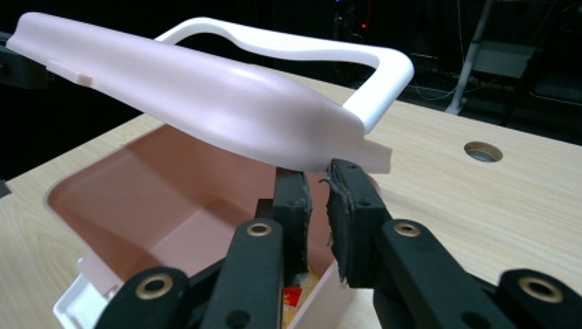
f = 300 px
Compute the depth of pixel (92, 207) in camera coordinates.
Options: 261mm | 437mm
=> 261mm
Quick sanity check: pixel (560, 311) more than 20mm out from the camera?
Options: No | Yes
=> Yes
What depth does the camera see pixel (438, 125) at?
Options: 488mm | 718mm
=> 488mm
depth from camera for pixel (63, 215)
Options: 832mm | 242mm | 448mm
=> 242mm
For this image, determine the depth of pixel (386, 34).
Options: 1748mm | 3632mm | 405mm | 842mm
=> 1748mm
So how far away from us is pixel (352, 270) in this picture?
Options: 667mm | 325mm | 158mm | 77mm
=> 77mm
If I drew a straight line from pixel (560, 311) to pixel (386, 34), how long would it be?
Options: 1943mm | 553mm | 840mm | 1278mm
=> 1943mm
